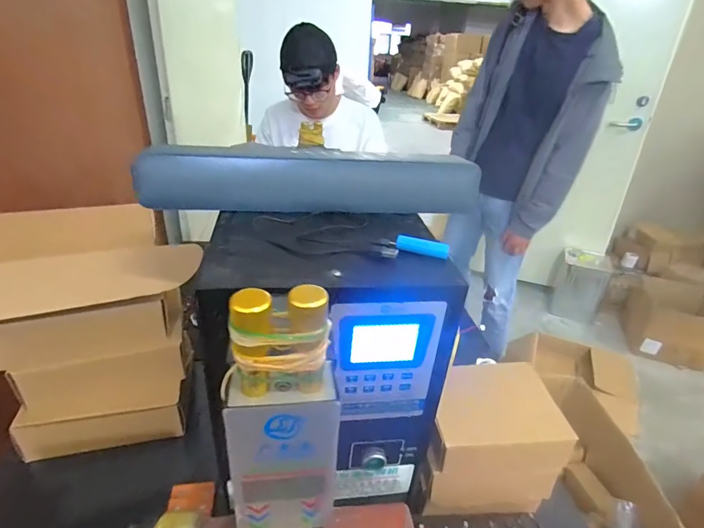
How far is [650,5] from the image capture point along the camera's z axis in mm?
1669

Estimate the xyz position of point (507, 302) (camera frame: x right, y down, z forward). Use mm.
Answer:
(596, 148, 1567)

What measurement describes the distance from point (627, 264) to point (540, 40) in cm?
157.0

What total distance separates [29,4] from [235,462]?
1.22 meters

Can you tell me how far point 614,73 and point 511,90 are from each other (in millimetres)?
284

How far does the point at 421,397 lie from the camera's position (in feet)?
1.41

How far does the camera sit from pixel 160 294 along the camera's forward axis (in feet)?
1.80

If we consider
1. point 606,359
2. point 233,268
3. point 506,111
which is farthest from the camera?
point 606,359

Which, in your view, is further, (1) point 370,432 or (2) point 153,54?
(2) point 153,54

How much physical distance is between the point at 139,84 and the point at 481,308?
59.10 inches

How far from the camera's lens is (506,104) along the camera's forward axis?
1.35m

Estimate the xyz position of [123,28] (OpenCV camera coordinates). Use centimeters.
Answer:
(-71.1, -73.1, 127.0)

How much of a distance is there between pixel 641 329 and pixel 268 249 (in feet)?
6.83

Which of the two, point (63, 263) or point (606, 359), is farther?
point (606, 359)

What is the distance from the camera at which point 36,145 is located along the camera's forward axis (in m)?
1.05

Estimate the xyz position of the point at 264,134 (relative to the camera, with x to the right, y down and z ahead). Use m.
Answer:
(-0.299, -0.444, 1.397)

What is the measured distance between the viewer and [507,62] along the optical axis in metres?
1.32

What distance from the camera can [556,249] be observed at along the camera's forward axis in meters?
2.24

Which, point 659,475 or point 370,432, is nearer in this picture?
point 370,432

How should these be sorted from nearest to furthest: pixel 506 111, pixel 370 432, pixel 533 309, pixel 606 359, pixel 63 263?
pixel 370 432 < pixel 63 263 < pixel 506 111 < pixel 606 359 < pixel 533 309

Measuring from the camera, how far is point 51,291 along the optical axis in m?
0.50

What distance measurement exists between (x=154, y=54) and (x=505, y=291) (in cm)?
149.7

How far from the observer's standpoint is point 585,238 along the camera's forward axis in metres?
2.15
